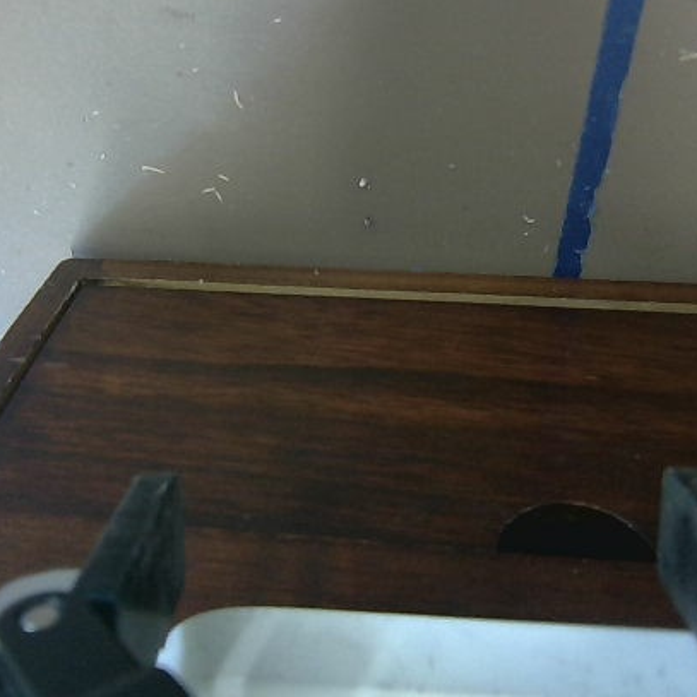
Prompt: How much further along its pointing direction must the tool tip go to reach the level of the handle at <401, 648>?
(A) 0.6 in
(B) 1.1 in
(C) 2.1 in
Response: (B) 1.1 in

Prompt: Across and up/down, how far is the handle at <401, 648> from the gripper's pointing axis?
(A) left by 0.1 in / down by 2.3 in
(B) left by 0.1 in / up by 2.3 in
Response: (A) left by 0.1 in / down by 2.3 in

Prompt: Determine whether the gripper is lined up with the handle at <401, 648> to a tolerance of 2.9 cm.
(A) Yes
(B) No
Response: (B) No

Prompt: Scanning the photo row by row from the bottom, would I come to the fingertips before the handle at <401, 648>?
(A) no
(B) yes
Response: (A) no

